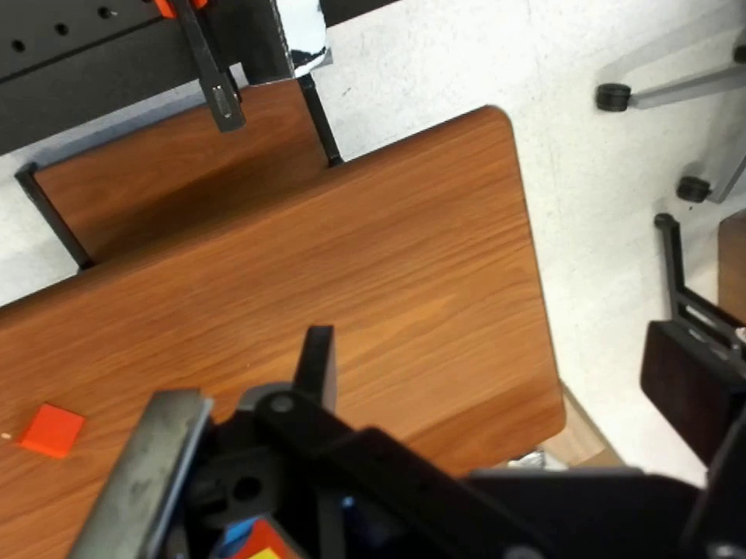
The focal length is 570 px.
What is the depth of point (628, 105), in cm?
119.9
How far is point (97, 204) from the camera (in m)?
0.912
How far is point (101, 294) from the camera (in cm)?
35.7
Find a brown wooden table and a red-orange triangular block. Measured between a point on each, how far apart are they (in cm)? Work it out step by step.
Brown wooden table: pixel (404, 256), depth ~ 41.2 cm
Red-orange triangular block: pixel (53, 429), depth ~ 37.8 cm
Difference in the image plane ~ 26.1 cm
Depth difference = 41.2 - 37.8 = 3.4 cm
Straight-line distance = sqrt(difference in the image plane**2 + depth difference**2) = sqrt(26.1**2 + 3.4**2) = 26.3 cm
